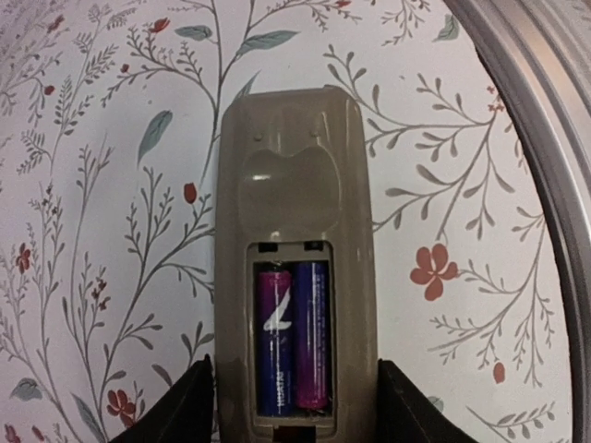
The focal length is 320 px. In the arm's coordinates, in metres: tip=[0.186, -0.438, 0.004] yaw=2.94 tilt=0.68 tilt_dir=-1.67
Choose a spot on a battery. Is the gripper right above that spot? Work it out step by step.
Battery: pixel (273, 279)
Spot straight below the gripper: (293, 376)
Offset right in the image ~ -0.003 m
Offset up in the image ~ 0.032 m
Image right, in the arm's axes = (cos(yaw), sin(yaw)) = (cos(2.94), sin(2.94)) = (-0.980, 0.200)
Image up, in the arm's axes = (-sin(yaw), cos(yaw)) = (-0.200, -0.980)
Move = offset right * image right + offset up * image up = -0.003 * (-0.980, 0.200) + 0.032 * (-0.200, -0.980) = (-0.003, -0.032) m
Target = tip + move = (0.186, -0.438) + (-0.003, -0.032) = (0.183, -0.470) m
Length of the move = sqrt((-0.003)**2 + (-0.032)**2) = 0.032 m
Lined up (within 0.02 m)? 0.032 >= 0.02, so no
